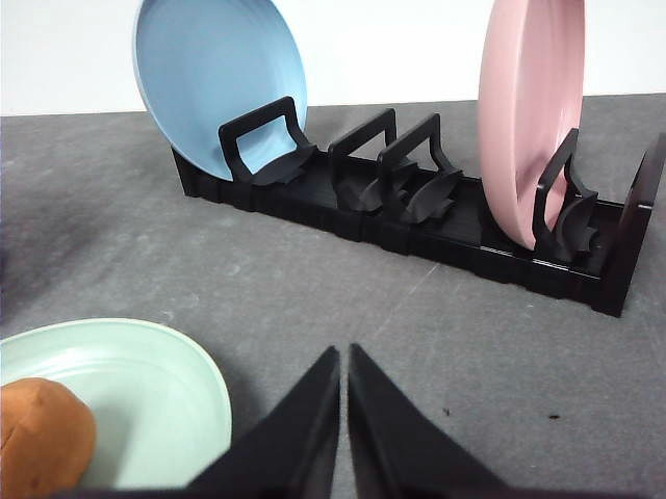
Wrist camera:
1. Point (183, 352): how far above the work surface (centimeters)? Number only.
2.3
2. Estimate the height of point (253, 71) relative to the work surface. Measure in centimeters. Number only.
9.9
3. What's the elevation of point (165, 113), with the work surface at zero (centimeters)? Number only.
9.6
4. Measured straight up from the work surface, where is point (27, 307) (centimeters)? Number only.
0.0
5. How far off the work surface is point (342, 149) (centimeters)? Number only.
7.2
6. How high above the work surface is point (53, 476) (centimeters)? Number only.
3.2
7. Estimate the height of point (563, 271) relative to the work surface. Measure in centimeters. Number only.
2.0
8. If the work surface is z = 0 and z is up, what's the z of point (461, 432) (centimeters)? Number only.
0.0
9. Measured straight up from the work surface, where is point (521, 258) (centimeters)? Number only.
2.3
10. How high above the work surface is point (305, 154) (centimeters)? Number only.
2.0
